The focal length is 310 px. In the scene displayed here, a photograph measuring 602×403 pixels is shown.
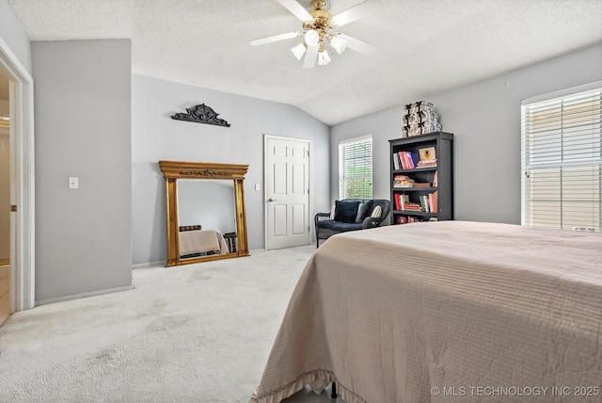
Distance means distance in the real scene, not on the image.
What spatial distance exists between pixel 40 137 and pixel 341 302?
10.1 feet

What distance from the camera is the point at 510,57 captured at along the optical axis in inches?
127

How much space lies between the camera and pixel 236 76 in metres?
4.27

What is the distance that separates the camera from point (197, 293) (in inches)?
120

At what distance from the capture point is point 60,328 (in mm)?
2279

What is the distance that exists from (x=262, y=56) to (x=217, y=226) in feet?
8.15

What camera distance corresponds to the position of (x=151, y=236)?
14.1 feet

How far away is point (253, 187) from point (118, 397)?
3.88 m

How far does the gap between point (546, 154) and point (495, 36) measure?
1.32 m

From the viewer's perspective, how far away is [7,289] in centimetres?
322

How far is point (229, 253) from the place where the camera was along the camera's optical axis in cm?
470

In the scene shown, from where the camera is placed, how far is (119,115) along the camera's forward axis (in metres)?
3.10

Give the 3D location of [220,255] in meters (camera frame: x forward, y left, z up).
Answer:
(4.61, 1.21, -0.81)

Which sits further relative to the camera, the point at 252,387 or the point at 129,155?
the point at 129,155

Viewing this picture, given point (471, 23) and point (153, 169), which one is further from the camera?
point (153, 169)

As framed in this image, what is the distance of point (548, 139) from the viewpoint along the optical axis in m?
3.18

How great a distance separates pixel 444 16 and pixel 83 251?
4.04 metres

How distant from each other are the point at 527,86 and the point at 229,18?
10.4 ft

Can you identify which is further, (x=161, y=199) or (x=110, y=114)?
(x=161, y=199)

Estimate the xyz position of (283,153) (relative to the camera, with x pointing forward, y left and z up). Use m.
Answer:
(5.50, 0.31, 0.87)

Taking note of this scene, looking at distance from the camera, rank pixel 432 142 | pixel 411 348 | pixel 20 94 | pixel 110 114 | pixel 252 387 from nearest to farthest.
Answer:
1. pixel 411 348
2. pixel 252 387
3. pixel 20 94
4. pixel 110 114
5. pixel 432 142

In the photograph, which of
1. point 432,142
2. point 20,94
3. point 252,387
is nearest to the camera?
point 252,387

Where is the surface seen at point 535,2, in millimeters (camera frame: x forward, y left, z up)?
(2494, -1904, 1614)
